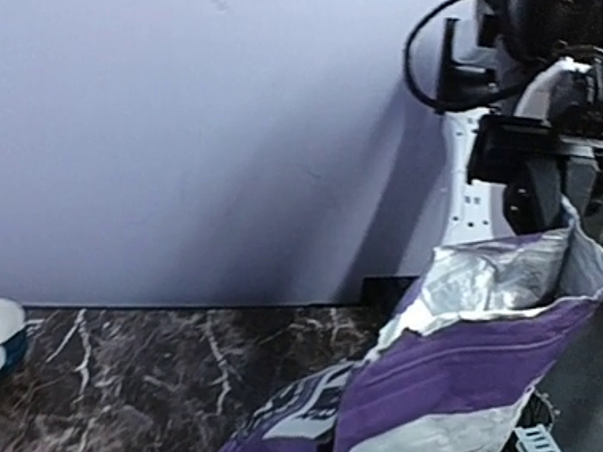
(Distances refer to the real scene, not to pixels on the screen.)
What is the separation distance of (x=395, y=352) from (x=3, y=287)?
0.748 m

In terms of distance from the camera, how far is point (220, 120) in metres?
0.700

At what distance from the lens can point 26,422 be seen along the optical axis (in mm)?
492

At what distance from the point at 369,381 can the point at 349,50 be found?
0.579m

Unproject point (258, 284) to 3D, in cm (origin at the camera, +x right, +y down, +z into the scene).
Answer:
(-6.3, 8.6, 80.4)

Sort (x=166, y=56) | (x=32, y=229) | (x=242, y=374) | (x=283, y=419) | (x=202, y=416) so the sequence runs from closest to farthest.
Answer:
(x=283, y=419) < (x=202, y=416) < (x=242, y=374) < (x=166, y=56) < (x=32, y=229)

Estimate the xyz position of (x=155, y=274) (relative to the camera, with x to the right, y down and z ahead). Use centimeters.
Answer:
(-21.3, 7.0, 77.5)

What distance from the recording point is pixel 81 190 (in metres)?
0.710

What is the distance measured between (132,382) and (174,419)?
0.078m

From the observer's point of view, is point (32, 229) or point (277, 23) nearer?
point (277, 23)

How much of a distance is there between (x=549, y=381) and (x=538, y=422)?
8.6cm

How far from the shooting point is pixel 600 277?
24.0 centimetres

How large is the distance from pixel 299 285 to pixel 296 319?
102 millimetres

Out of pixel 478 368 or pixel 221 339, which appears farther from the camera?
pixel 221 339

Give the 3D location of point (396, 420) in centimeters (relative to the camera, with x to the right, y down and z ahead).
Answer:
(3.6, 7.3, 19.4)

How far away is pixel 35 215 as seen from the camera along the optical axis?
0.713m

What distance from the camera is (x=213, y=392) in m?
0.573

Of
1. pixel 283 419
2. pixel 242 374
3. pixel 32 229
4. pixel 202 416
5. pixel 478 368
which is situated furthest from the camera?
pixel 32 229

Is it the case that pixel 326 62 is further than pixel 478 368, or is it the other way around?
pixel 326 62

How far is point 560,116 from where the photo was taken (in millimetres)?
271

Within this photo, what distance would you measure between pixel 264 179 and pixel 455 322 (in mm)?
574

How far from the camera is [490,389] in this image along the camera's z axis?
204 mm

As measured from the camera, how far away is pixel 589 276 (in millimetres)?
252
